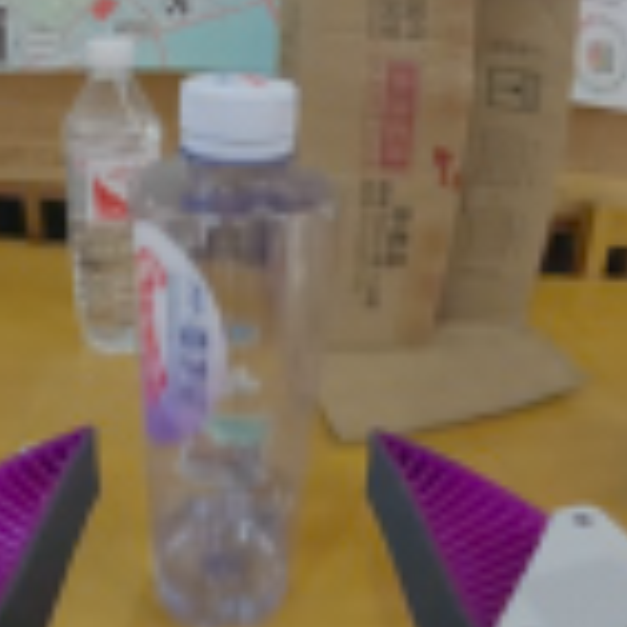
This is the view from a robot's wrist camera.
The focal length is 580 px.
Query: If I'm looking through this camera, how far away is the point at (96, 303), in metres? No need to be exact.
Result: 0.40m
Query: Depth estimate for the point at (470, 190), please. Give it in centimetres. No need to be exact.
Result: 45cm
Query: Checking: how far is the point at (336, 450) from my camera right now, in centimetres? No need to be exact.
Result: 37cm
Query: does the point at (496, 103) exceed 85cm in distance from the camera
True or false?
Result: false
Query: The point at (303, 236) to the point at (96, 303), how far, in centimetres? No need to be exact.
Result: 29cm
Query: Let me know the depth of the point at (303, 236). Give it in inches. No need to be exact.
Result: 6in
